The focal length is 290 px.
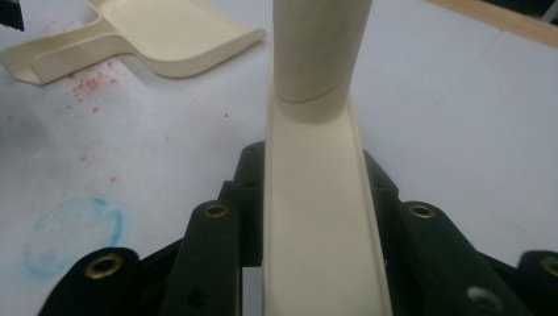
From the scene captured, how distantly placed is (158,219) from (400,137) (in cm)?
16.5

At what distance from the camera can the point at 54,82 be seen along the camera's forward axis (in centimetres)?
22.8

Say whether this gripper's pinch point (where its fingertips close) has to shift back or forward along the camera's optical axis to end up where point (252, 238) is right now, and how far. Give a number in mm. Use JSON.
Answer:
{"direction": "back", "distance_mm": 36}

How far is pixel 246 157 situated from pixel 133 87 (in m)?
0.174

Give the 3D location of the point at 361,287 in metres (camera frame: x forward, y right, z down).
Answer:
(0.064, 0.019, 0.029)

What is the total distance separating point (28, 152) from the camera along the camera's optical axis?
186 millimetres

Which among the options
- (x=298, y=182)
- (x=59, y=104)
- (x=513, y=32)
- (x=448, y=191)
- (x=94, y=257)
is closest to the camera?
(x=94, y=257)

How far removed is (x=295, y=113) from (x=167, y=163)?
0.382ft

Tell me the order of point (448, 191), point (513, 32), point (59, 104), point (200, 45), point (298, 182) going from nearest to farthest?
1. point (298, 182)
2. point (448, 191)
3. point (59, 104)
4. point (200, 45)
5. point (513, 32)

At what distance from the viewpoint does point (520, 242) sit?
0.511 feet

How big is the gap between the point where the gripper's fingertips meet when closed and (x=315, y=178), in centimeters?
3.0

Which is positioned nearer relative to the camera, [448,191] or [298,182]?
[298,182]

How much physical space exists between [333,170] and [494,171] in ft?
0.519

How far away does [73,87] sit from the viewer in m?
0.224

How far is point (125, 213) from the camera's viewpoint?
16.2 centimetres

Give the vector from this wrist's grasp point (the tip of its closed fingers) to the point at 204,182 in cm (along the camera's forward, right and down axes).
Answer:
(6.3, -5.4, 0.8)

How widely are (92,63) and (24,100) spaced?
0.056 metres

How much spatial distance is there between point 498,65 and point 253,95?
22.0cm

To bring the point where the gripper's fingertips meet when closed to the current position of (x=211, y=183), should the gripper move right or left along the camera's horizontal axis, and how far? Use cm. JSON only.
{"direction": "left", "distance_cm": 5.0}

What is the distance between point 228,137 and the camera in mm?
197

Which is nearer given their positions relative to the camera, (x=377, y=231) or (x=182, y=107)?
(x=377, y=231)

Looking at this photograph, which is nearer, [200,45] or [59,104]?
[59,104]

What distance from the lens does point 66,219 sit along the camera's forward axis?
159 millimetres

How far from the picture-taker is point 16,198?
0.167 meters

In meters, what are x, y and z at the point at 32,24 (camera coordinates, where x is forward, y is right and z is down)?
(0.274, -0.237, -0.128)

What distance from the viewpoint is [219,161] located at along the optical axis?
0.605 ft

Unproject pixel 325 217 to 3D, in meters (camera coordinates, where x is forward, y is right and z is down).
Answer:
(0.075, 0.012, 0.016)
